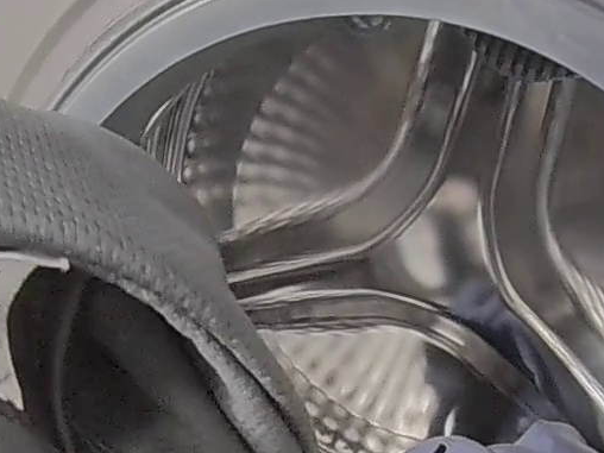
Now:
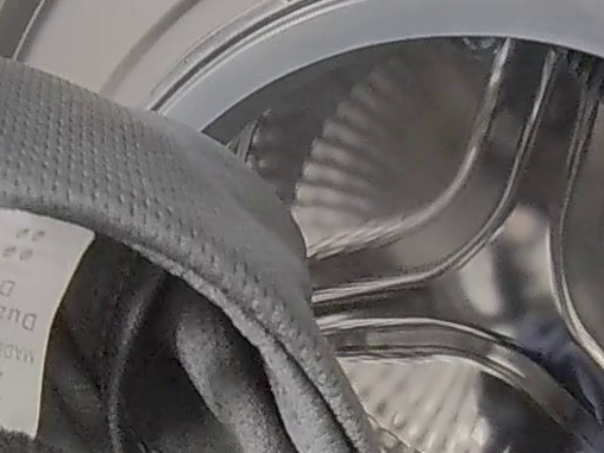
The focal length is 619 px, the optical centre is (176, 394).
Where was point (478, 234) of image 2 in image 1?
[411, 207]
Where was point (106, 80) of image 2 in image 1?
[20, 71]
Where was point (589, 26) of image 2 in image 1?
[463, 1]
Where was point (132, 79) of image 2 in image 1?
[45, 68]
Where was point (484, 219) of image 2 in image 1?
[417, 191]
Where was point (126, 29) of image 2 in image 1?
[39, 19]
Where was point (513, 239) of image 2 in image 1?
[453, 210]
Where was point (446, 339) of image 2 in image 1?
[390, 310]
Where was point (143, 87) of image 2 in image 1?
[55, 75]
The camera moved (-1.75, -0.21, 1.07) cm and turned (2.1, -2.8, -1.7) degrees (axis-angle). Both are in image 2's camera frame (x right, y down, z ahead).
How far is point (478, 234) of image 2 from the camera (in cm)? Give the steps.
In image 1: (411, 207)
Lens distortion: too large to triangulate
Depth ≈ 39.6 cm
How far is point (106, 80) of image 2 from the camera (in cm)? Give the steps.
In image 1: (20, 71)
Lens distortion: too large to triangulate
Depth ≈ 20.2 cm
